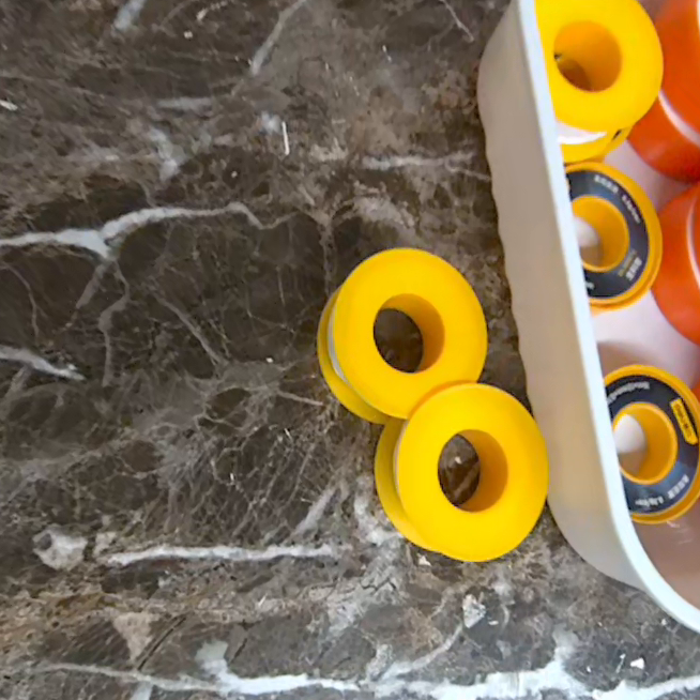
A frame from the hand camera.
### Identify the plain yellow spool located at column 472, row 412 and give its position relative to the camera as x, y, z in cm, using the axes x right, y down, z forward.
(5.2, 2.2, 25.6)

